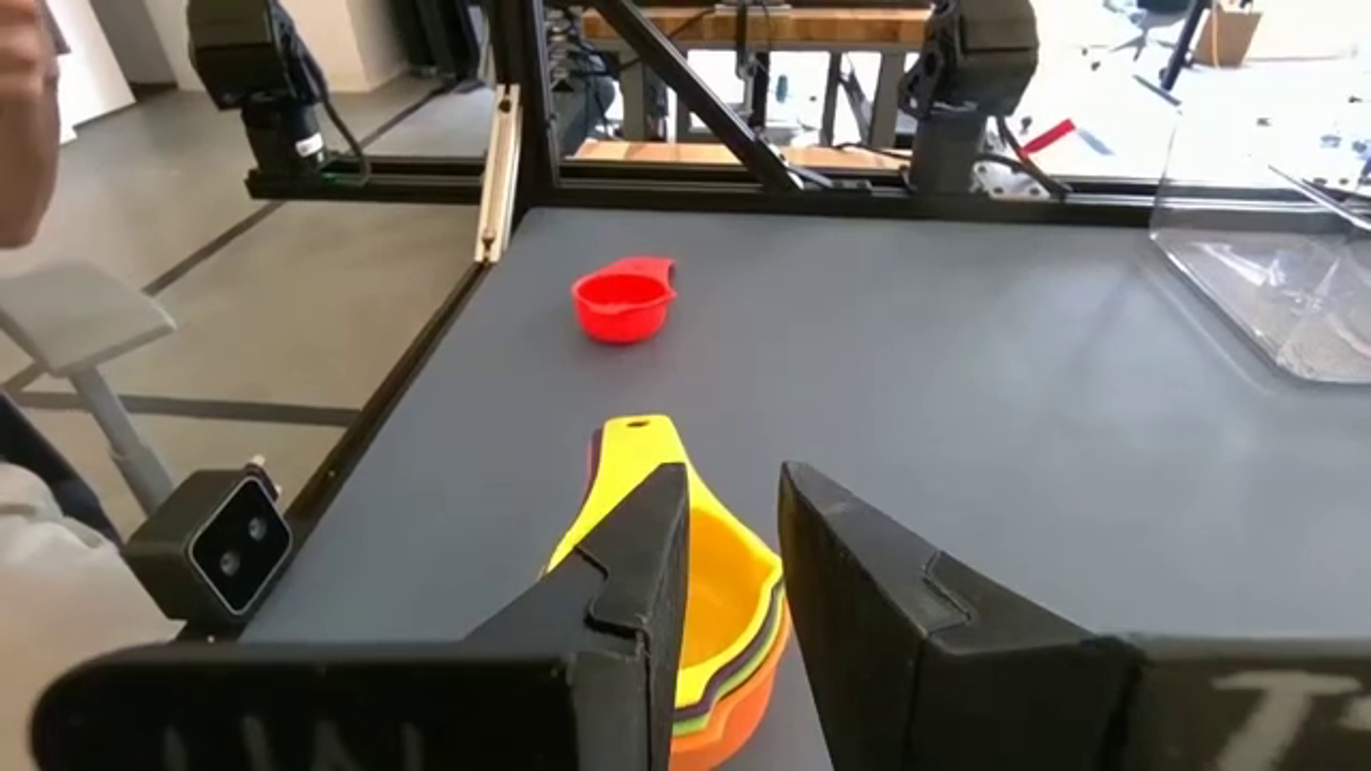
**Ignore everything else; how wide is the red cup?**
approximately 6.2cm

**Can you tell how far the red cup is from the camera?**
approximately 42.8cm

